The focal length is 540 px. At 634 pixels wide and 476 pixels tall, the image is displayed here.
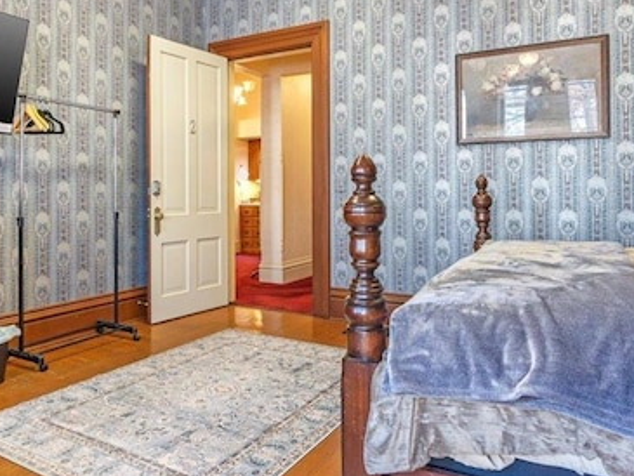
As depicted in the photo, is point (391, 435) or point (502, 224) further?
point (502, 224)

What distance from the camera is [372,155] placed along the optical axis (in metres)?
4.09

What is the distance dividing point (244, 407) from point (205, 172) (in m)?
2.46

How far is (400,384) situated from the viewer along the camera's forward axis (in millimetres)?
1307

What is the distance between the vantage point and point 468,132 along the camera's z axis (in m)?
3.71

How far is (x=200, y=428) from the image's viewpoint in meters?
2.26

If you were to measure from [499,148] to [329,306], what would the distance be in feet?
5.65

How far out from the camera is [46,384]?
2.76 metres

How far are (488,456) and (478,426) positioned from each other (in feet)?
0.25

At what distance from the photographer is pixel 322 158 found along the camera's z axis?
4220mm

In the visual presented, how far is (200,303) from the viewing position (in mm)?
4466

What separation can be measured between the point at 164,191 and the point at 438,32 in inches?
92.2

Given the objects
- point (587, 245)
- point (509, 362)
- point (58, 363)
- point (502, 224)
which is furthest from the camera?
point (502, 224)

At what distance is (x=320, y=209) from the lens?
4264 millimetres

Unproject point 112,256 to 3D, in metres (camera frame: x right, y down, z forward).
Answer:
(-1.55, 0.13, 3.98)

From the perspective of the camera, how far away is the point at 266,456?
207 centimetres

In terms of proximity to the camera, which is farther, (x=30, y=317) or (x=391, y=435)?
(x=30, y=317)

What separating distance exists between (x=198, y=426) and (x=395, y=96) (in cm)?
270

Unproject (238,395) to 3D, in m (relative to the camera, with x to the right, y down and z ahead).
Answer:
(-0.38, 0.75, 2.65)

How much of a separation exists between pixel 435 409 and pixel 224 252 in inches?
141

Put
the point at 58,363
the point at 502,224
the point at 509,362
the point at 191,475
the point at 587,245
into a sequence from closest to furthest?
the point at 509,362 < the point at 191,475 < the point at 587,245 < the point at 58,363 < the point at 502,224

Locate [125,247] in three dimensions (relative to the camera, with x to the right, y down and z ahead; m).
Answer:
(-1.50, 0.07, 4.12)

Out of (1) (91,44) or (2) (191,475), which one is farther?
(1) (91,44)
